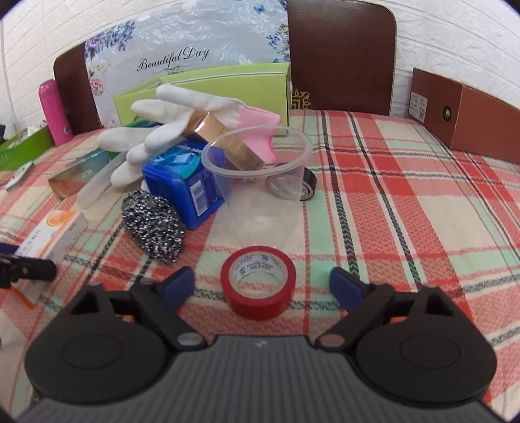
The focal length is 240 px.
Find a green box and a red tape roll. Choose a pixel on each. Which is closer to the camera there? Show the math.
Green box: pixel (262, 86), depth ≈ 28.2 cm
Red tape roll: pixel (250, 260), depth ≈ 15.8 cm
Compare the depths: 15.8 < 28.2
Closer to the camera: red tape roll
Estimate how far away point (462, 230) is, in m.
0.175
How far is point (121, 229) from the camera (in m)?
0.201
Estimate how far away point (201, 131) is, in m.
0.199
